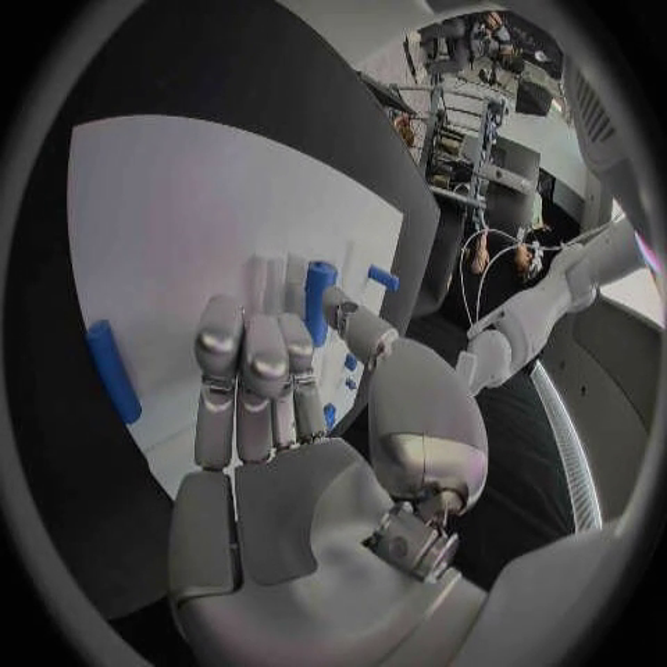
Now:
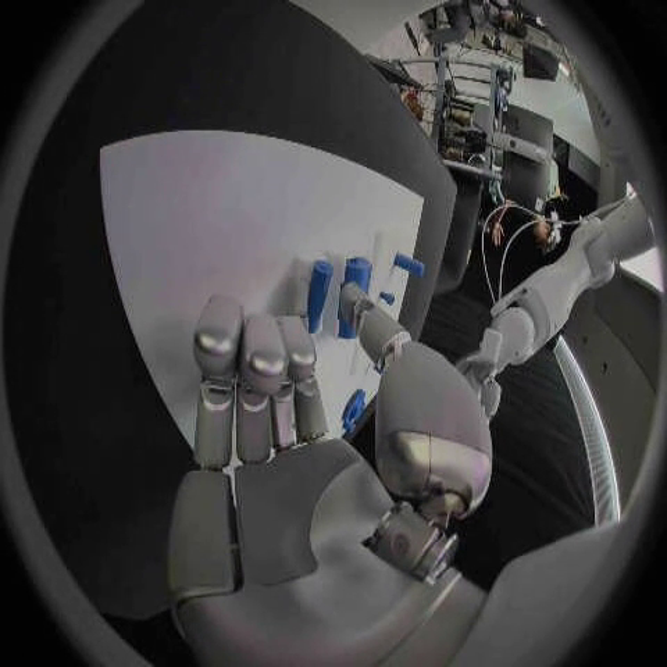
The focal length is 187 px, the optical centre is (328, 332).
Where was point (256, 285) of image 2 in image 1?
[215, 276]
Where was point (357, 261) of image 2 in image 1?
[322, 265]
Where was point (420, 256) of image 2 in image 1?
[397, 271]
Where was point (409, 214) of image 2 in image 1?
[388, 229]
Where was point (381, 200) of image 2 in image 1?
[358, 209]
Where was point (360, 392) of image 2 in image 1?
[330, 405]
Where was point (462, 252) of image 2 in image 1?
[442, 277]
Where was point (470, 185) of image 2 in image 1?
[454, 213]
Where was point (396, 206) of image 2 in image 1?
[374, 218]
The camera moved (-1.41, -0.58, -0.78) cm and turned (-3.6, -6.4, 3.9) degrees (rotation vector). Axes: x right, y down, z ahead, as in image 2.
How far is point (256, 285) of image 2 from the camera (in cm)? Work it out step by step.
Same point in image 1: (215, 276)
Lens distortion: too large to triangulate
Estimated depth ≈ 12.0 cm
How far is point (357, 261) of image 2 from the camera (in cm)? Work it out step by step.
Same point in image 1: (322, 265)
Lens distortion: too large to triangulate
Estimated depth ≈ 16.1 cm
